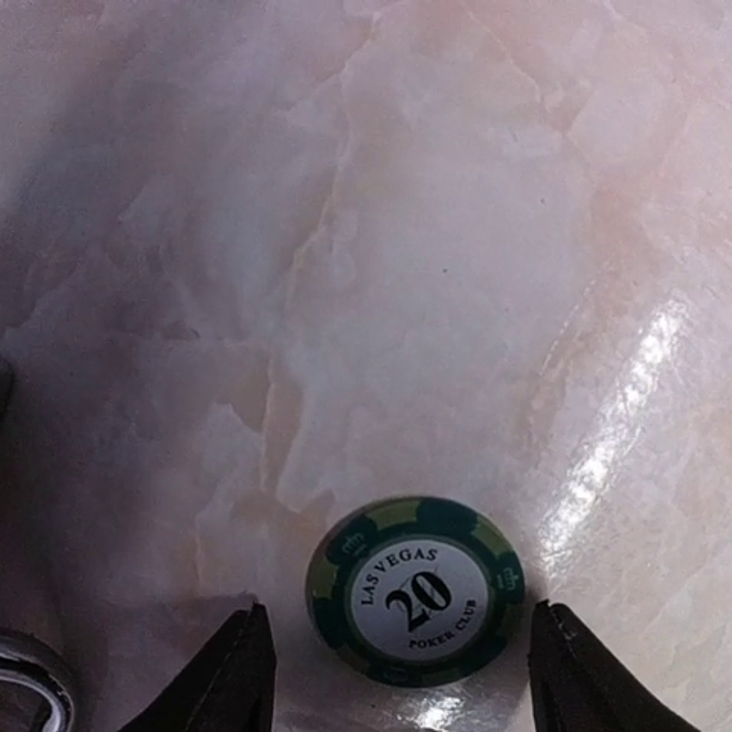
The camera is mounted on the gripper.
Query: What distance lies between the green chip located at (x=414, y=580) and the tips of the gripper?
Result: 1 centimetre
